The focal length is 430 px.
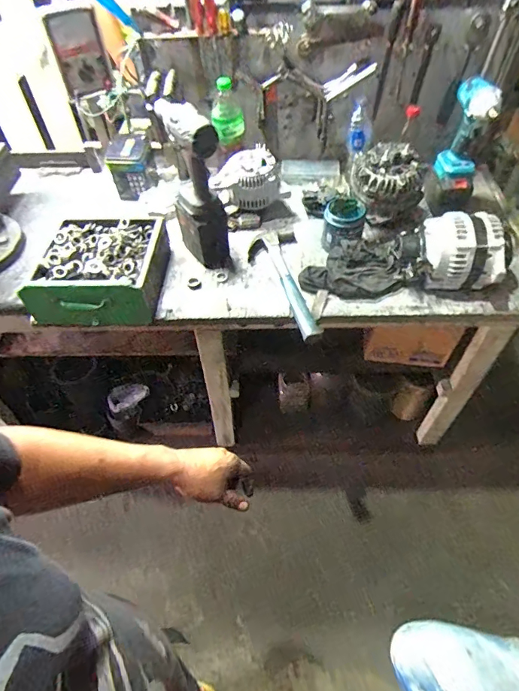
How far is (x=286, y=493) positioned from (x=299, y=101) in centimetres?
123.0

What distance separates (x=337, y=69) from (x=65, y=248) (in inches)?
30.47

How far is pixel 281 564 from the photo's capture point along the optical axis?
55.67 inches

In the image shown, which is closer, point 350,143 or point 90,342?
point 350,143

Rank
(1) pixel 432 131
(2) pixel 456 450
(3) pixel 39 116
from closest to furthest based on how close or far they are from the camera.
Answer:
1. (1) pixel 432 131
2. (3) pixel 39 116
3. (2) pixel 456 450

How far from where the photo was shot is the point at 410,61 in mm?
1052

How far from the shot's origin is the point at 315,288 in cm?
93.6

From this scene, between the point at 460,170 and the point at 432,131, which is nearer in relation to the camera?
the point at 460,170

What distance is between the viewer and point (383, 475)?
5.039 feet

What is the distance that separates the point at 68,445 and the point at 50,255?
0.508 metres

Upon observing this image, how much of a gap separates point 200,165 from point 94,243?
0.307 metres

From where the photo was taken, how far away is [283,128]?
46.39 inches

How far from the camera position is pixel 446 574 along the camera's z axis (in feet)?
4.577

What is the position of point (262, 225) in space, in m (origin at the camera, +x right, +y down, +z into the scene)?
(0.009, -0.308, 1.097)

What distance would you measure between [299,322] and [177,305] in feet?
0.895

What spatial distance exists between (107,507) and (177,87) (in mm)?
1233

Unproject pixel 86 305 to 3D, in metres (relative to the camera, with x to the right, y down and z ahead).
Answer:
(-0.347, -0.081, 0.856)

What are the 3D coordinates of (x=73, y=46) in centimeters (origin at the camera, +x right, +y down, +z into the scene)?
(-40.9, -65.9, 93.9)

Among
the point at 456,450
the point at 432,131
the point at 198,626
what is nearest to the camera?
the point at 432,131

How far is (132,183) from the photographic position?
1.116 metres

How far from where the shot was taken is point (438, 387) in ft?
4.340

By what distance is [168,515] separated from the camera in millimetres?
1401
